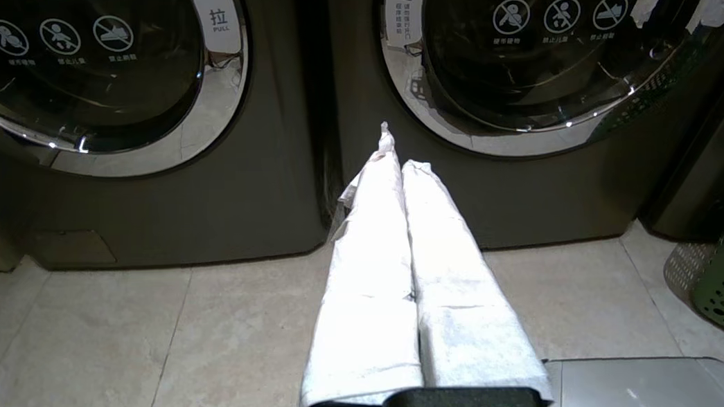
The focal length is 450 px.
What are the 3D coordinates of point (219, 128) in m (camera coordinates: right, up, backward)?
(-0.246, 0.129, -0.768)

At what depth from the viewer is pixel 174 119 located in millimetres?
749

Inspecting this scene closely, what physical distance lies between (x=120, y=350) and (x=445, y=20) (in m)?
0.896

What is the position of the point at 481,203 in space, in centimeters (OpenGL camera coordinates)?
(24.8, 0.0, -94.6)

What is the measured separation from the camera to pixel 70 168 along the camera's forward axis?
0.788 meters

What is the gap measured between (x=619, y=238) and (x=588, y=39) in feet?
1.889

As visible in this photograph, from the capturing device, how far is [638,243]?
1.077m

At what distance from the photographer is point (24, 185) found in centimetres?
84.1

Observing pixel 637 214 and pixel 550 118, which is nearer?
pixel 550 118

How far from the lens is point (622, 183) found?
3.104 feet

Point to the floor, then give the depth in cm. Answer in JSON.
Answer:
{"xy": [122, 340], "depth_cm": 95.2}

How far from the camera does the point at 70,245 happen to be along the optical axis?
96.9 centimetres

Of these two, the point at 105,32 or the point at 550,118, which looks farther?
the point at 550,118

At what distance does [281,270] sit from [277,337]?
165mm

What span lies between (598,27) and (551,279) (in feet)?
1.800

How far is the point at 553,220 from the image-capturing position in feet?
3.303

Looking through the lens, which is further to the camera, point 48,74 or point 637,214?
point 637,214

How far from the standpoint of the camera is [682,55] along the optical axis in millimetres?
732
